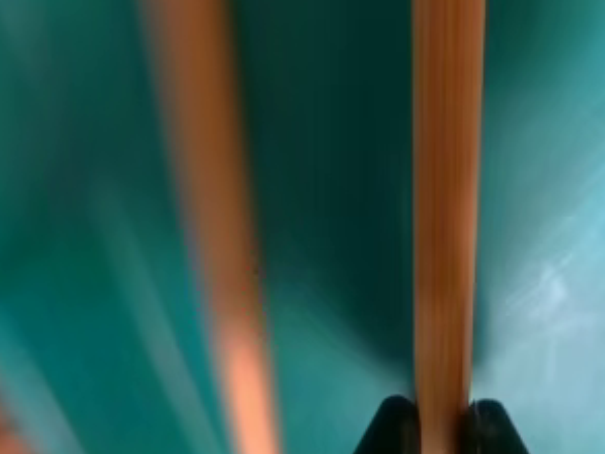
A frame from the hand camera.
1. Tell me which of the thin wooden stick at (x=440, y=192) and pixel (x=67, y=393) is more distant from the lens.
Pixel (x=67, y=393)
2. Next, the distance between the thin wooden stick at (x=440, y=192) and pixel (x=89, y=263). (Unit: centimetres)
About 5.1 centimetres
3. Please give distance of pixel (x=67, y=393) from pixel (x=93, y=287). (Unit: centimetres)
About 2.4 centimetres
4. What distance is pixel (x=89, y=263) from the camera at (centimetres)?
About 10.4 centimetres
5. Is distance camera to pixel (x=409, y=182) smaller than 21 centimetres? Answer yes or no.
Yes
6. Along the viewing direction, how far away is pixel (x=112, y=108) (centimetres)?
About 9.0 centimetres
7. In this photo, does pixel (x=422, y=368) lie less than 20 centimetres from the point the shot was taken from? Answer yes or no.
Yes
8. Give me the range from the camera to pixel (x=259, y=281). (Unit: centimetres)
About 9.9 centimetres
